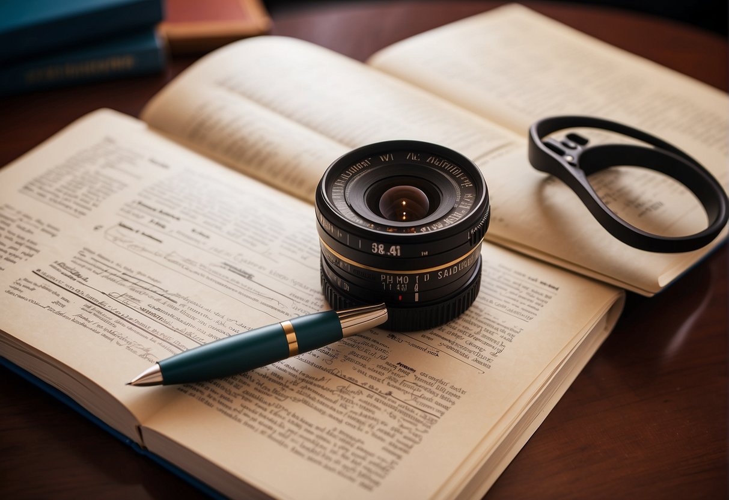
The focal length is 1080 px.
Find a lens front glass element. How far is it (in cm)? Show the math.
Position in the image: (404, 204)
Endpoints: (379, 203), (430, 204)
Span in the image = sqrt((430 - 379)^2 + (204 - 203)^2) = 51 px
True span: about 2.0 cm
Depth = focal length * true span / span in the image = 1080 * 2.0 / 51 = 42.4 cm
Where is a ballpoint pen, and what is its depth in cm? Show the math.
Position in the image: (260, 345)
Endpoints: (129, 383), (385, 310)
Span in the image = sqrt((385 - 129)^2 + (383 - 310)^2) = 266 px
True span: about 10.0 cm
Depth = focal length * true span / span in the image = 1080 * 10.0 / 266 = 40.6 cm
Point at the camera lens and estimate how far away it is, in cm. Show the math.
Position in the image: (403, 231)
Endpoints: (387, 142), (419, 329)
Span in the image = sqrt((419 - 387)^2 + (329 - 142)^2) = 190 px
True span: about 7.3 cm
Depth = focal length * true span / span in the image = 1080 * 7.3 / 190 = 41.5 cm
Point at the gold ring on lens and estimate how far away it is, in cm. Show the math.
Position in the image: (396, 271)
Endpoints: (319, 242), (478, 249)
Span in the image = sqrt((478 - 319)^2 + (249 - 242)^2) = 159 px
True span: about 6.0 cm
Depth = focal length * true span / span in the image = 1080 * 6.0 / 159 = 40.8 cm
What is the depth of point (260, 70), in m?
0.578
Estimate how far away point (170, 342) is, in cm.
42.3
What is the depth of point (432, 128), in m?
0.535
